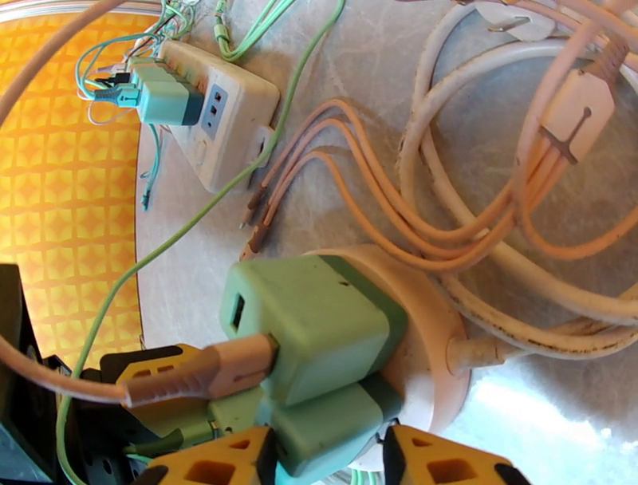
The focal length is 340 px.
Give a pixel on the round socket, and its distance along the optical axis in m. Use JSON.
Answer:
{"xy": [435, 342], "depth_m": 0.105}

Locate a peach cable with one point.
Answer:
(198, 370)

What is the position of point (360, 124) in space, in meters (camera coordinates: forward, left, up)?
(0.145, -0.014, 0.062)

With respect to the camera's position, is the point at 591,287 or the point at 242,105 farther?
the point at 242,105

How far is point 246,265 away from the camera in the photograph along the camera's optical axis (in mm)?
101

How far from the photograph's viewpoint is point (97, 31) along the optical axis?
417 millimetres

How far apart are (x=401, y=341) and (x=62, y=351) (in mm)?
716

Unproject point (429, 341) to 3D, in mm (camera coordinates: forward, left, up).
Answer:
(104, -32, -26)

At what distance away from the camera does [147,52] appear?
31.5cm

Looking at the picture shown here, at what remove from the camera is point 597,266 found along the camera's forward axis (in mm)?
81

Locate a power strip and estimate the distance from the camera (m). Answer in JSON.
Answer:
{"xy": [218, 120], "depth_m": 0.193}

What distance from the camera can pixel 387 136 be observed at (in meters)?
0.139

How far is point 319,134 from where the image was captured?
17.1cm

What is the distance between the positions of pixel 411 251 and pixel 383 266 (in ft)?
0.060

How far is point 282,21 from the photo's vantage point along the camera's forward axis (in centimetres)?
18.6

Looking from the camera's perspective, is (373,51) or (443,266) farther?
(373,51)

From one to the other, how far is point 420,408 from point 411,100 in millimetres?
121

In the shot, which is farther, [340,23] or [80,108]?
[80,108]

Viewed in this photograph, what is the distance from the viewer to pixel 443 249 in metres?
0.103

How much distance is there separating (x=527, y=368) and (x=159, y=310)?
0.490 meters
